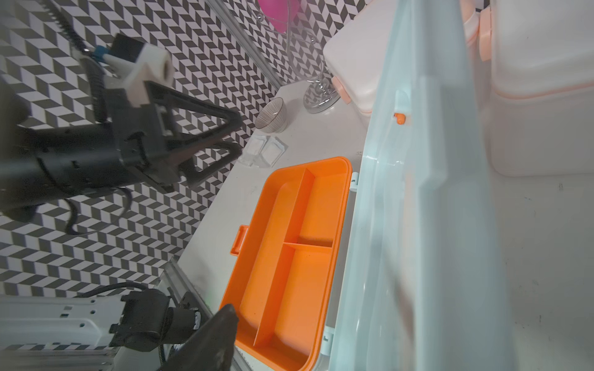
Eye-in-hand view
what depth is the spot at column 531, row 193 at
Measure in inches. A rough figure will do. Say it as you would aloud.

ten inches

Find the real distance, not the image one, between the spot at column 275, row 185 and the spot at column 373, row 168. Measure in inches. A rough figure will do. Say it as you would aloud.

twelve inches

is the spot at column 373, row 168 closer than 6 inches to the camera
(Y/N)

N

